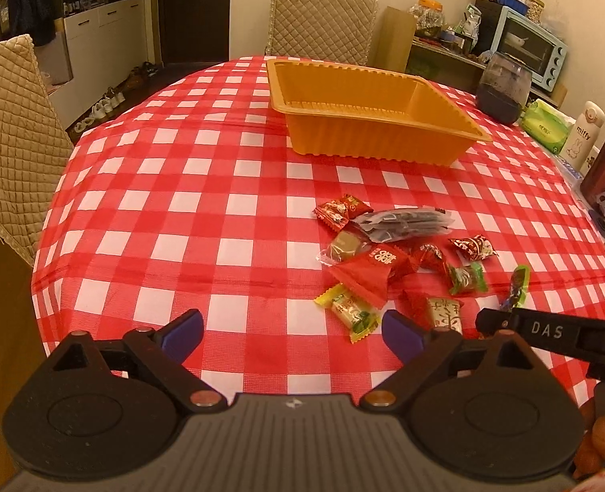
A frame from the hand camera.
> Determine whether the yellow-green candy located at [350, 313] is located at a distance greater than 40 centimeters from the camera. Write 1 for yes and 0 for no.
0
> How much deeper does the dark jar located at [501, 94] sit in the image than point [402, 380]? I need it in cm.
43.5 centimeters
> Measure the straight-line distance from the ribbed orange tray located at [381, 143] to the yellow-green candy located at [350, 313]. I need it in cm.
20.6 centimeters
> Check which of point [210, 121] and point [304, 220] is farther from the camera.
Point [210, 121]
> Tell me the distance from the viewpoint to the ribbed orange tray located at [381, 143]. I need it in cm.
31.6 centimeters
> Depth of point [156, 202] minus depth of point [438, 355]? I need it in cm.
18.5 centimeters
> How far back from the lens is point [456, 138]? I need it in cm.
30.7 centimeters
